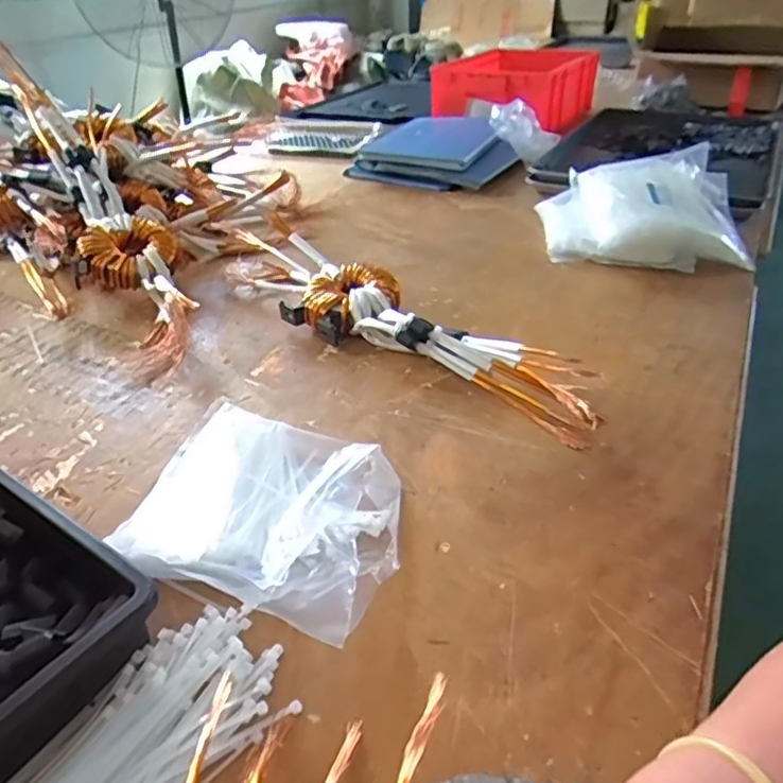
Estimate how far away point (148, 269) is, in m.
0.74
